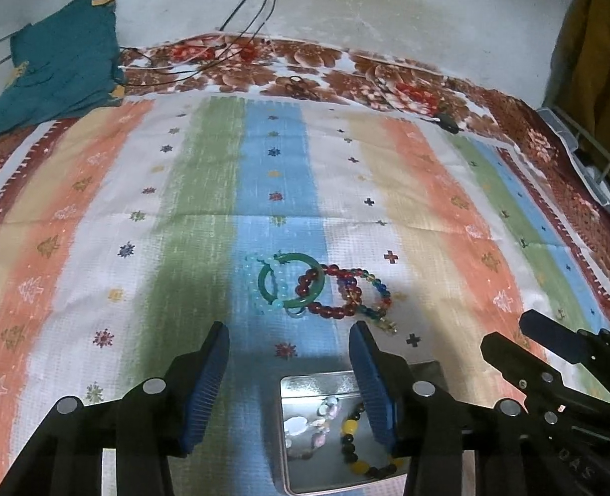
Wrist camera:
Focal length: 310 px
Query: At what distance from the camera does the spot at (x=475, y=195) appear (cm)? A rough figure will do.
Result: 55 centimetres
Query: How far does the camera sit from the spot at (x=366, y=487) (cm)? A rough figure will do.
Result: 20 centimetres
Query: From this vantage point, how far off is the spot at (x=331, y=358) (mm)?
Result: 294 millimetres
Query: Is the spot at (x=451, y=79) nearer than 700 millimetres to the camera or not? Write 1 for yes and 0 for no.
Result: 0
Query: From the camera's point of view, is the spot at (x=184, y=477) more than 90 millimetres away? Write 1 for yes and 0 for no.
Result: 1
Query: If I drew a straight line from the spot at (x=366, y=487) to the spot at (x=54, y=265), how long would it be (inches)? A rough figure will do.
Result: 17 inches
